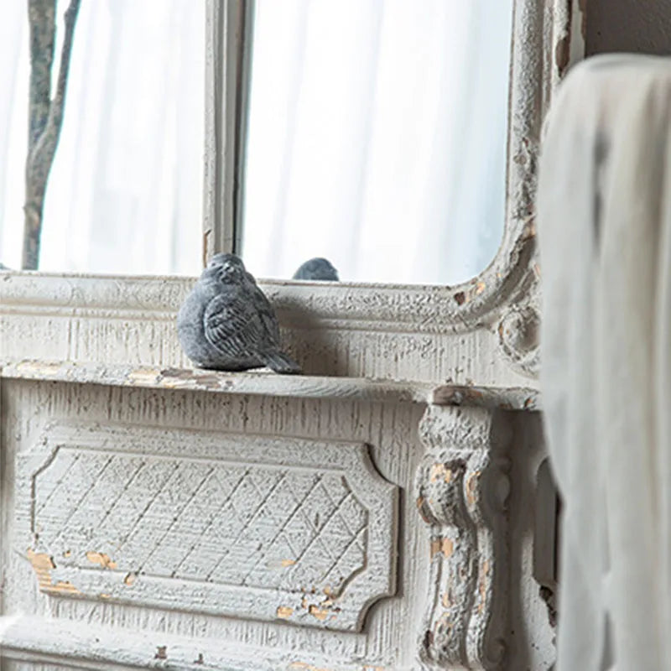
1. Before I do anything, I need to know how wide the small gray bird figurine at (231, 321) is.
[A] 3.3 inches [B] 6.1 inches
[A]
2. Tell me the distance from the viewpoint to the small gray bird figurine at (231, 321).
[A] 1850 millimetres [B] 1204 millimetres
[A]
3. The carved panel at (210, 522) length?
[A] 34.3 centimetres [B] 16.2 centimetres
[A]
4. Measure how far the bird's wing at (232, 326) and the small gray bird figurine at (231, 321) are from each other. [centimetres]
0.5 centimetres
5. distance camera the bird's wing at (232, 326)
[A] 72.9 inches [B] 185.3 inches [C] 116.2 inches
[A]
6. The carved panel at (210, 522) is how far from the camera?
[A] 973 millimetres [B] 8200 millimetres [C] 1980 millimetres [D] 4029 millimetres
[C]
